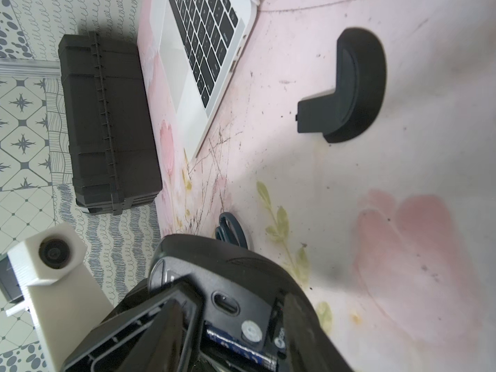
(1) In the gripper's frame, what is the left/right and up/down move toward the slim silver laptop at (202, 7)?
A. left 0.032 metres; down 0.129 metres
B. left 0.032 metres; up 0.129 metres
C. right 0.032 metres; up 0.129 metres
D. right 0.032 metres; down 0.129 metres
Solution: B.
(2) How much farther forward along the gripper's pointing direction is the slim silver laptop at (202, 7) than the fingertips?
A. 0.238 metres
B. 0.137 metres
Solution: A.
